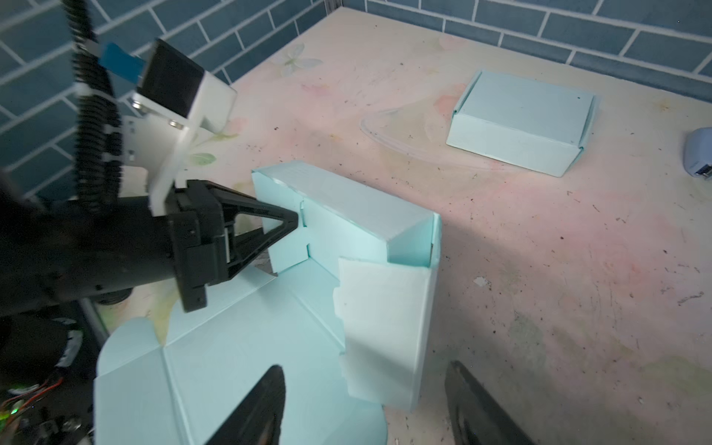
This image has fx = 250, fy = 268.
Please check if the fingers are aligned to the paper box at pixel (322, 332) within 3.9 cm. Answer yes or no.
no

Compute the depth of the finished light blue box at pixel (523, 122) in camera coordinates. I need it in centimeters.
31.3

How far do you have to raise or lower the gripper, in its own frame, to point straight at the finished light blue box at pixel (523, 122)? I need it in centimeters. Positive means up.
6.1

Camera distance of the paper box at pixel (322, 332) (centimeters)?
19.8

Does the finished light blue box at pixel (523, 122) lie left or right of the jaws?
right

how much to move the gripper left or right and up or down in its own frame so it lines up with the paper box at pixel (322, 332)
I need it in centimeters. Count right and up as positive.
(-2.9, -6.8)

